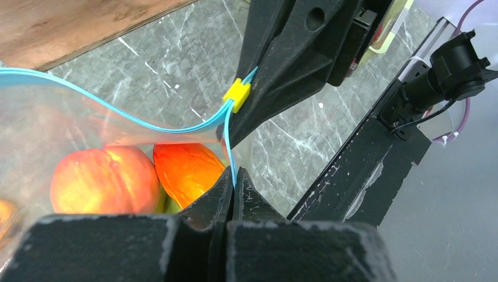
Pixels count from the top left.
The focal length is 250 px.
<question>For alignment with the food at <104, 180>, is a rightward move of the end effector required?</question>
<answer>no</answer>
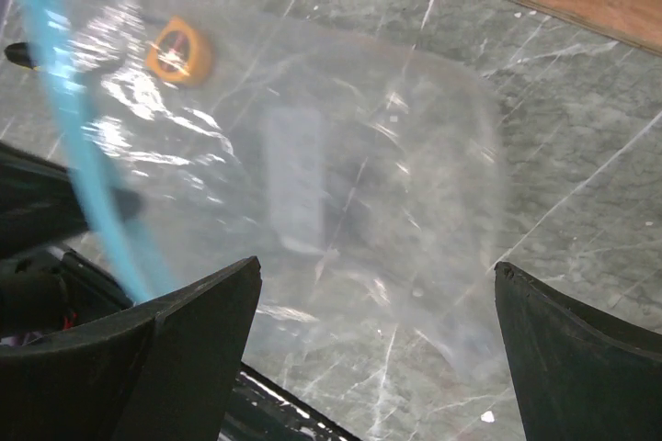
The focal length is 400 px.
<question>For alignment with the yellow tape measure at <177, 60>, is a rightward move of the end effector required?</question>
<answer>no</answer>
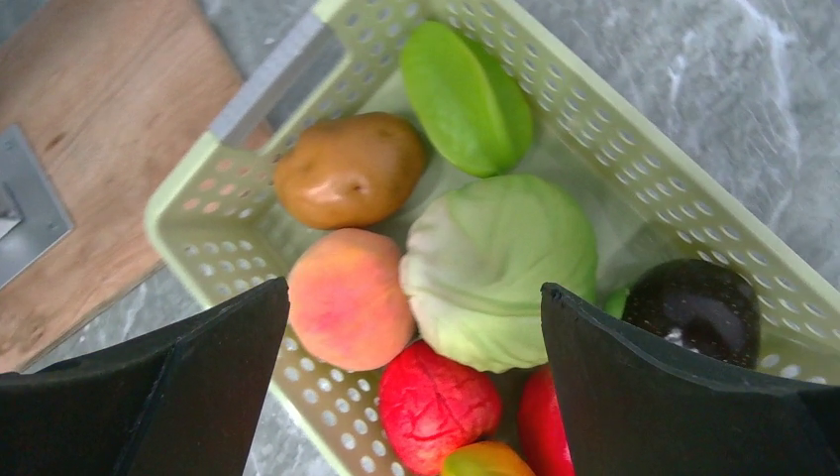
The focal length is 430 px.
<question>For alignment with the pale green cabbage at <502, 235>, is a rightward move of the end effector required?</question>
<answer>yes</answer>
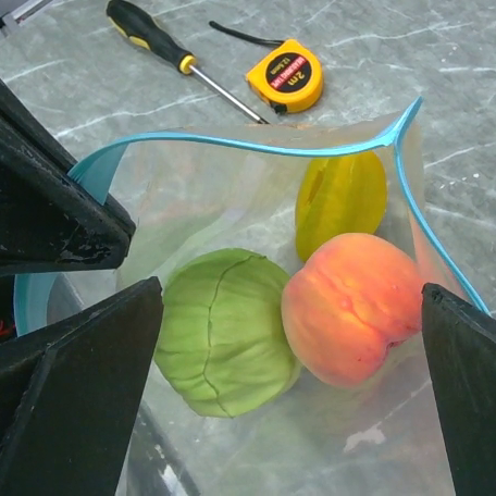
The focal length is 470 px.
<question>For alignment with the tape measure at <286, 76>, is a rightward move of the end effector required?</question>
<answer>no</answer>
